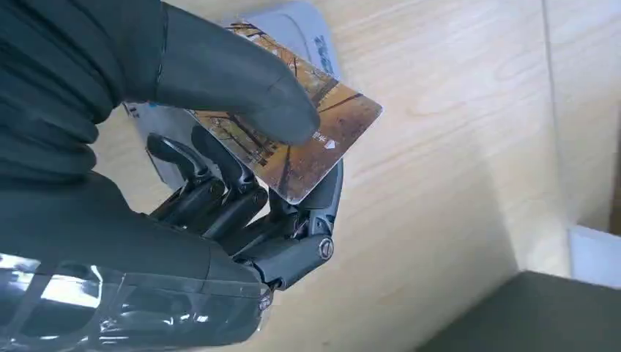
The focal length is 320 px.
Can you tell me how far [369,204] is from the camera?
271mm

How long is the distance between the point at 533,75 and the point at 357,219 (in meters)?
0.23

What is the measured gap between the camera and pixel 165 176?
19.7 centimetres

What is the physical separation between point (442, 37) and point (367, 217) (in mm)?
162

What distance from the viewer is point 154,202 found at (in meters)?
0.20

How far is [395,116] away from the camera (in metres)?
0.26

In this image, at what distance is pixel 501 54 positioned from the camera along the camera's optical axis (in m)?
0.29

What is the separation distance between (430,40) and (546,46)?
0.484 ft

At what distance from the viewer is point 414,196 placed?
0.29 metres

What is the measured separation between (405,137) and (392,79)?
5.0 centimetres

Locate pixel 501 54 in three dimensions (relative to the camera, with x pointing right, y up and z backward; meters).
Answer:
(0.175, 0.114, -0.289)

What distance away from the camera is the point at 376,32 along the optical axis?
235 mm

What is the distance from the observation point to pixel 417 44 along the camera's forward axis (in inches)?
9.89

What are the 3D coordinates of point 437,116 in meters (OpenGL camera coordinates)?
(0.111, 0.054, -0.278)

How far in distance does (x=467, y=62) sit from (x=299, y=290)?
0.24 m

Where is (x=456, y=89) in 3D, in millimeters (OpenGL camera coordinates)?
(128, 78, -278)

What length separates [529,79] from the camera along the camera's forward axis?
0.31m
